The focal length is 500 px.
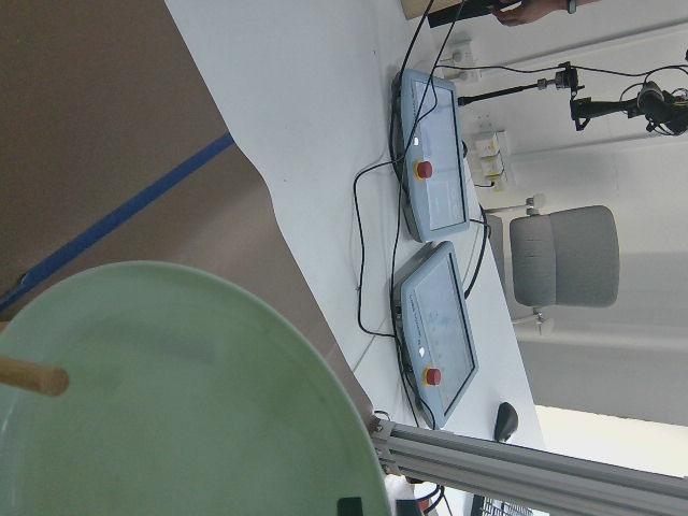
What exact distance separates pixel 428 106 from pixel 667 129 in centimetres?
45.3

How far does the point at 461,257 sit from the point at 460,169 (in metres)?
0.189

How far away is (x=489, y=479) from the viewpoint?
50.3 centimetres

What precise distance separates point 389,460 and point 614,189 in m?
2.139

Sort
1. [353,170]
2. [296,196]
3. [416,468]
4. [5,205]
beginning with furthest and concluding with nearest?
[353,170] → [296,196] → [416,468] → [5,205]

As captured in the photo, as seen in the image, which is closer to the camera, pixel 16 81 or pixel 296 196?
pixel 16 81

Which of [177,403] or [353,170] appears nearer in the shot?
[177,403]

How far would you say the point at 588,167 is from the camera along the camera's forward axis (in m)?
2.270

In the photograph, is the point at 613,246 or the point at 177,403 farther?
the point at 613,246

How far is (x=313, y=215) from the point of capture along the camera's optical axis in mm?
678

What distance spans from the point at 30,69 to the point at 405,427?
484mm

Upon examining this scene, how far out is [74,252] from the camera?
0.317 m

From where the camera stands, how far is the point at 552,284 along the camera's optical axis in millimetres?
2221

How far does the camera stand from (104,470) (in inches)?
7.84

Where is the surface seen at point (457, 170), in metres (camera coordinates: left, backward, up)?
(-0.227, -1.001, 0.180)

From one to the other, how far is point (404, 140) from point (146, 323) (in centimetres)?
71.0

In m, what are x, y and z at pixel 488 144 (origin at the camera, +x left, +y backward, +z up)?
(-0.684, -2.360, 0.547)

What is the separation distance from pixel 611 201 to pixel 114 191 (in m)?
2.421

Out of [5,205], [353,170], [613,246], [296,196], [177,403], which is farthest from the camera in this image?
[613,246]

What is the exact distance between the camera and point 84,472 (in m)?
0.201

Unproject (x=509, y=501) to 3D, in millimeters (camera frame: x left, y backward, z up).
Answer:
(-167, -503, -244)

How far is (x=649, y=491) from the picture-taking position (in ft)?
1.396

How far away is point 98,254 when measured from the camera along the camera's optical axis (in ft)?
1.080
